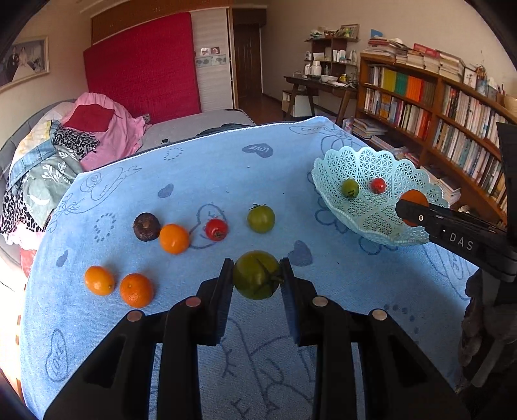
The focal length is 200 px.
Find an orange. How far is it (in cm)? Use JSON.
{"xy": [174, 238], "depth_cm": 22.2}
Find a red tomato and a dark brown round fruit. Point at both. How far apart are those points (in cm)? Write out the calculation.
Red tomato: at (216, 229), depth ≈ 23.7 cm
Dark brown round fruit: at (146, 226), depth ≈ 24.3 cm
Offset across the image ≈ 10.2 cm
Depth offset = 24.3 - 23.7 = 0.6 cm
Total distance = sqrt(offset across the image^2 + depth offset^2) = sqrt(10.2^2 + 0.6^2) = 10.2 cm
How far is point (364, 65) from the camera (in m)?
1.198
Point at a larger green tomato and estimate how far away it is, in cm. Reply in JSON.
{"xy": [256, 274], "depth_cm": 10.4}
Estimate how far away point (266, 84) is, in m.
4.339
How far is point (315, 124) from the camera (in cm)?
55.8
